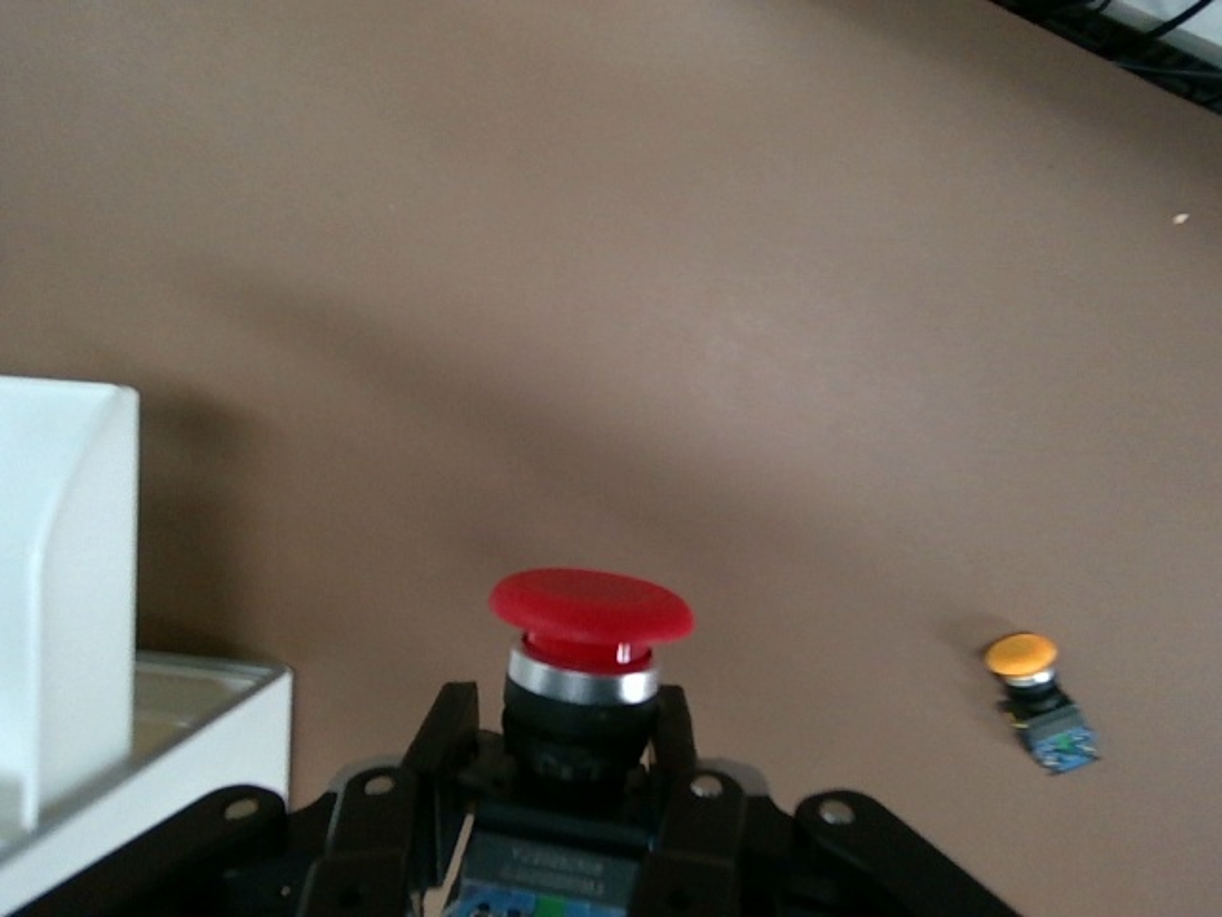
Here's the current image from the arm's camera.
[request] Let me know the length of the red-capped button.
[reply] ~0.039 m
